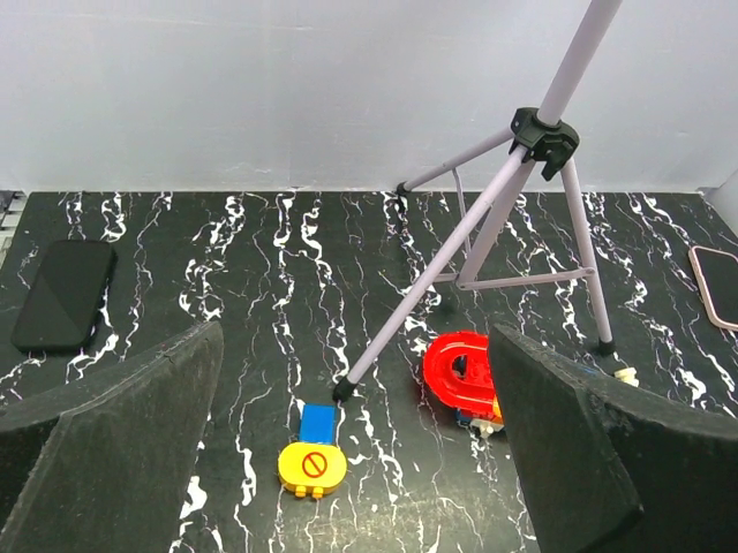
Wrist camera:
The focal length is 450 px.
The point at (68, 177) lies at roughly 0.612 m from the camera.
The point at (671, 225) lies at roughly 0.752 m from the camera.
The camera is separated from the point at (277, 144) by 0.620 m.
